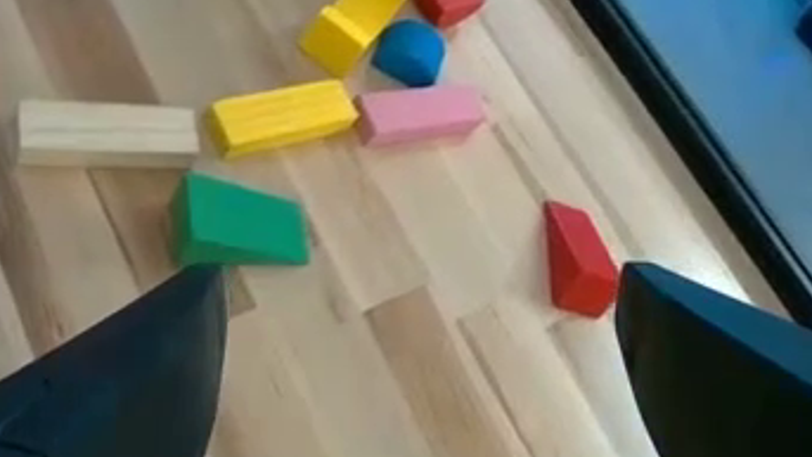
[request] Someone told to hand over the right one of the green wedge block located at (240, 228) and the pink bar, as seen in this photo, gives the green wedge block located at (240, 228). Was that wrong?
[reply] Yes
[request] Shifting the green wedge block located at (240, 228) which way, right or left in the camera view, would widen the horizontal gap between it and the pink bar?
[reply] Left
